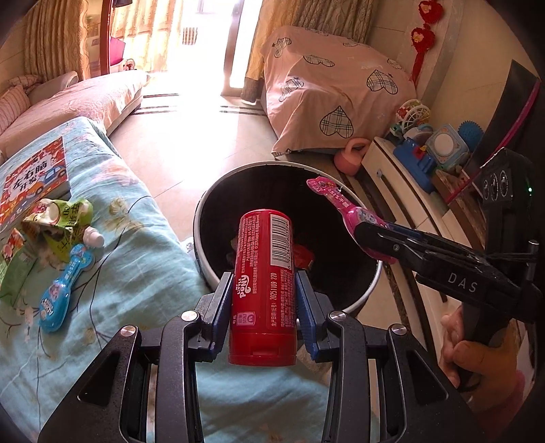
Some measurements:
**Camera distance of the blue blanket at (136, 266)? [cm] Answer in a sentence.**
The estimated depth of the blue blanket at (136, 266) from the camera is 16.8 centimeters.

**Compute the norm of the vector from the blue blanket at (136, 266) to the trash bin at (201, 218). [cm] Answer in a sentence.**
The direct distance between the blue blanket at (136, 266) and the trash bin at (201, 218) works out to 7.9 centimeters.

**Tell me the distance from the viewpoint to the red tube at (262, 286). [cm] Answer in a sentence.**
From the viewpoint of this photo, the red tube at (262, 286) is 9.9 centimeters away.

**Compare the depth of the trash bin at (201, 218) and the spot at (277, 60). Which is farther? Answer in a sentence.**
Of the pair the trash bin at (201, 218) and the spot at (277, 60), the one farther out is the spot at (277, 60).

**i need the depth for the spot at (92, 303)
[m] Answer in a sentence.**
The camera is separated from the spot at (92, 303) by 0.139 meters.

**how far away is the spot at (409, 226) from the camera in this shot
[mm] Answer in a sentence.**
From where the picture was taken, the spot at (409, 226) is about 790 millimeters away.

